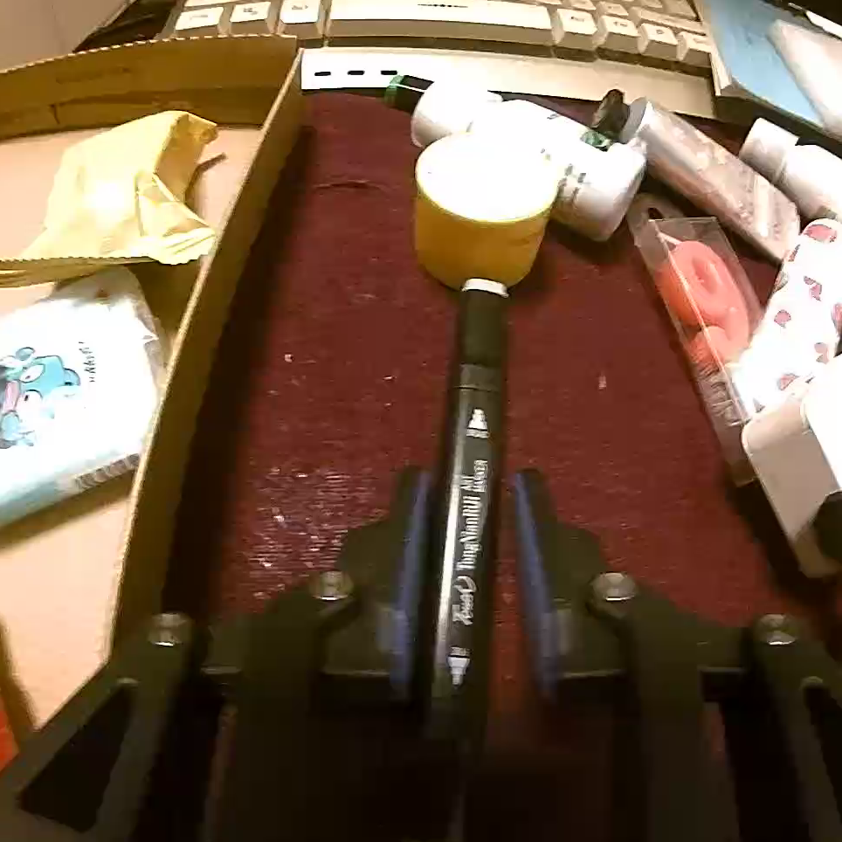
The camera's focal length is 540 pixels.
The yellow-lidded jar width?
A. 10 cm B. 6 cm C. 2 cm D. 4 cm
D
